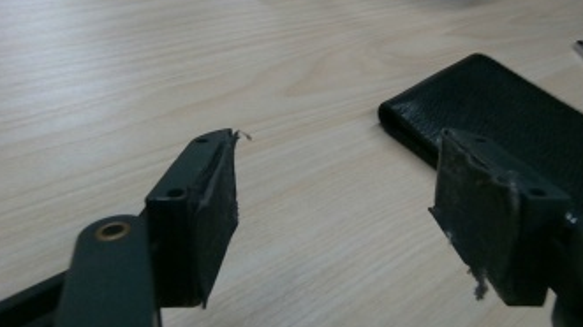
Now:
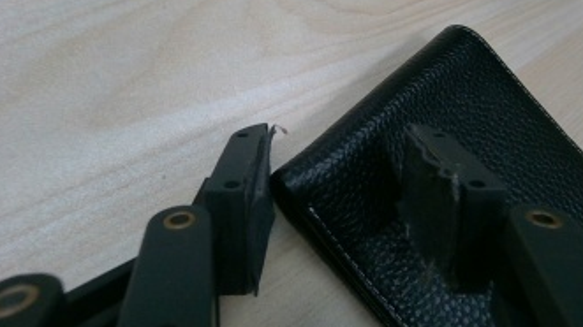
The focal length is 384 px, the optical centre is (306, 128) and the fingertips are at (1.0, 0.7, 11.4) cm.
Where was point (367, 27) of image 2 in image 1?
[416, 65]
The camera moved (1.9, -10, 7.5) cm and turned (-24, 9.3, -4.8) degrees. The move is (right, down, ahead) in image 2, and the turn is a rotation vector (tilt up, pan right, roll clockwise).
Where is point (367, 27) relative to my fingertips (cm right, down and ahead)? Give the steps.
In image 1: (416, 65)
Lens distortion: small
With the camera's turn undone = (416, 65) rotated by (24, -9.3, 4.8) degrees = (376, -109)
Parallax in y = -109 − 27 = -136 px
Pixels from centre = -109 − 128 = -237 px
Depth = (focal length × move down − pixels from centre × move ahead) ÷ parallax = (384 × (-10) − (-237) × 7.5) ÷ (-136) = (-3840 − (-1777.5)) ÷ (-136) = -2062.5 ÷ (-136) = 15.2 cm
Right of the camera = (x − centre x) × depth ÷ focal length = (367 − 306) × 15.2 ÷ 384 = 2.4 cm
Down from the camera = (y − centre y) × depth ÷ focal length = (27 − 128) × 15.2 ÷ 384 = -4.0 cm
Offset = (right, down, depth) − fingertips = (2.4, -4.0, 15.2) − (1.0, 0.7, 11.4) = (1.4, -4.7, 3.8) cm
Between the fingers? no
